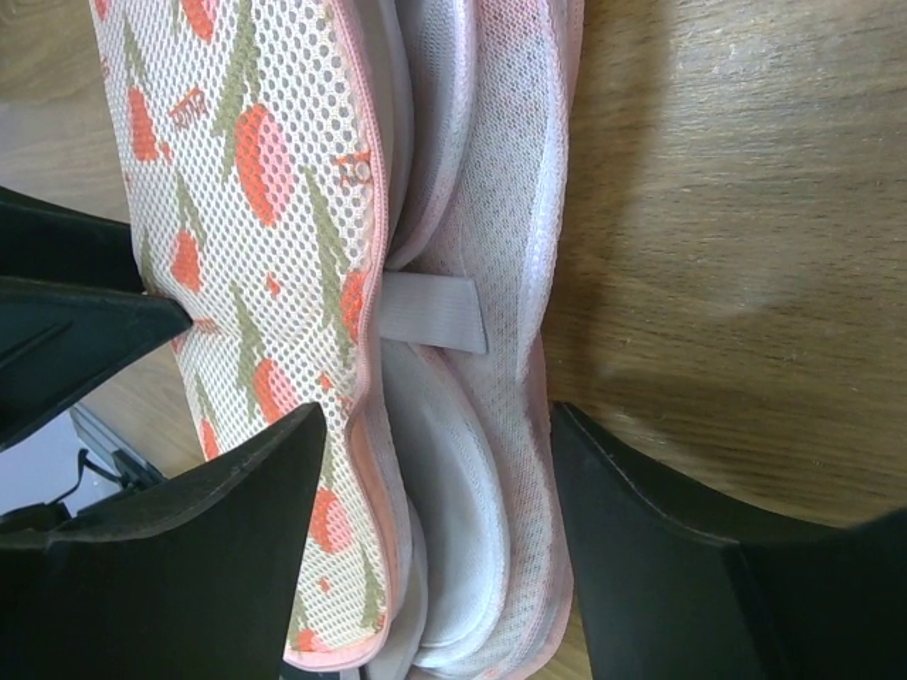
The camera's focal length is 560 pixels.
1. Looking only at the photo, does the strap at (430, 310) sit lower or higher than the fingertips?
higher
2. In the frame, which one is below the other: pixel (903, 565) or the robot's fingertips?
pixel (903, 565)
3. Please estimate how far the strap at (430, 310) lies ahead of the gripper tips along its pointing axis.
24 mm
